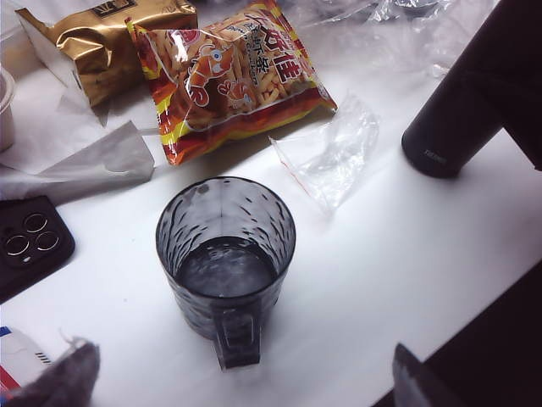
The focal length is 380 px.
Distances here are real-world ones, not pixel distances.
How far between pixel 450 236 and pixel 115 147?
0.963 ft

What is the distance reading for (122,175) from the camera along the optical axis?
1.069 ft

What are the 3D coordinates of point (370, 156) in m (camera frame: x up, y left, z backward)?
(0.047, -0.091, -0.379)

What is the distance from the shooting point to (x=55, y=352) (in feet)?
0.843

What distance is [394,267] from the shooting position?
0.318 metres

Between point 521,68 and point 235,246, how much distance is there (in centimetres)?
23.7

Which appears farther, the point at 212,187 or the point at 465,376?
the point at 465,376

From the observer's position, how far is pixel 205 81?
1.035ft

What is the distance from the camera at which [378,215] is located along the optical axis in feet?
1.126

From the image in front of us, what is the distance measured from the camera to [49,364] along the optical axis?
9.64 inches

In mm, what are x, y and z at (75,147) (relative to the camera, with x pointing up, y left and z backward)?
(50, 177, -339)

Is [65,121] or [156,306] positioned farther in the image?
[65,121]

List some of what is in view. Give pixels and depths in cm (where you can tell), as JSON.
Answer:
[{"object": "cup", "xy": [225, 246], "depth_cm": 29.6}, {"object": "gold bag", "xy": [102, 39], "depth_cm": 33.9}, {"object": "clear pouch", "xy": [330, 157]}, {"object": "thermos", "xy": [457, 119], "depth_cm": 31.5}, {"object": "phone", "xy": [30, 242], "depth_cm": 28.5}]

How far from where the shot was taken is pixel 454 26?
1.669 ft

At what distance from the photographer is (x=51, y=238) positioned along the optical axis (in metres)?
0.288

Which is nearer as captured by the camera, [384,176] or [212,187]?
[212,187]

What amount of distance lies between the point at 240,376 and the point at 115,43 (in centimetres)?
29.6

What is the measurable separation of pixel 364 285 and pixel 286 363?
0.284ft
